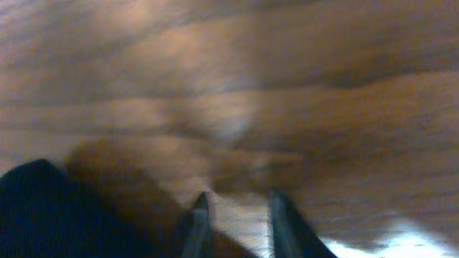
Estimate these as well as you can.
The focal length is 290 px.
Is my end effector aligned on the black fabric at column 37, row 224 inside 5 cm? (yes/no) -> no
